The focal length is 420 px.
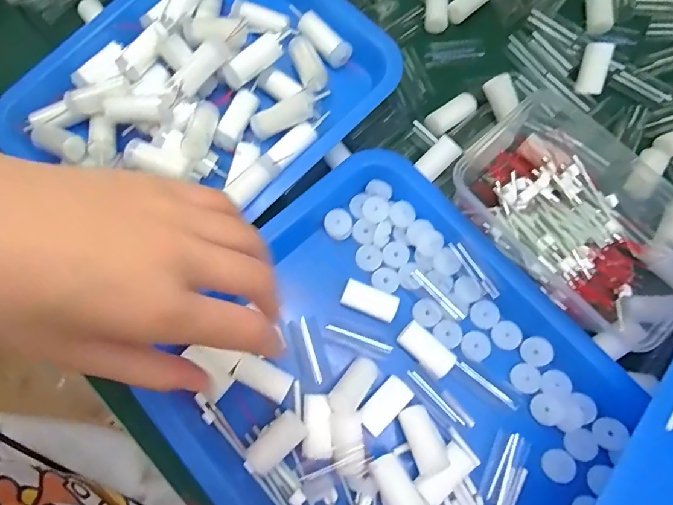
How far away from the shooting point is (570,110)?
15.18 inches

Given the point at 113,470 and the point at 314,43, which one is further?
the point at 113,470

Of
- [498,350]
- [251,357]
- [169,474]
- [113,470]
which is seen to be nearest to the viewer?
[169,474]

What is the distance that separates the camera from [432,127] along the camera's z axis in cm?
37.6

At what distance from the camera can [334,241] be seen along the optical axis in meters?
0.34

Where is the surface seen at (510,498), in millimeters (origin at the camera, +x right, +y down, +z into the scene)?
(119, 170, 304)

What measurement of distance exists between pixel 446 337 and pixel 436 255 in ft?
0.21

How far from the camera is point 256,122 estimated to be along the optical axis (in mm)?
333

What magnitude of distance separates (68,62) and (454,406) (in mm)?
413

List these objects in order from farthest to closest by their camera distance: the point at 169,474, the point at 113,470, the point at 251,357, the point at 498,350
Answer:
1. the point at 113,470
2. the point at 498,350
3. the point at 251,357
4. the point at 169,474

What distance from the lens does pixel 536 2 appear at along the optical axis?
0.42m

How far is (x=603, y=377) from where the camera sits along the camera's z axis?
33.1cm

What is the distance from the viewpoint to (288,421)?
285 mm

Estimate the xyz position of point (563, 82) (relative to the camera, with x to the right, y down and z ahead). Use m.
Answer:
(0.206, -0.155, 0.406)

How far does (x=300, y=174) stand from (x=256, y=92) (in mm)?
88

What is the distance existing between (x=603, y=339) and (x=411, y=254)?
15.5cm

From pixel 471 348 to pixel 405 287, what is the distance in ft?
0.21

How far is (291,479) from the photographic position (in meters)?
0.29

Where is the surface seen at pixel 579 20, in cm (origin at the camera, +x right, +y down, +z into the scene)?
(22.9, -22.0, 42.4)

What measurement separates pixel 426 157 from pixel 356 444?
0.23 metres

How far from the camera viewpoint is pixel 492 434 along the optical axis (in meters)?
0.31

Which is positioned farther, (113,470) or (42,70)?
(113,470)
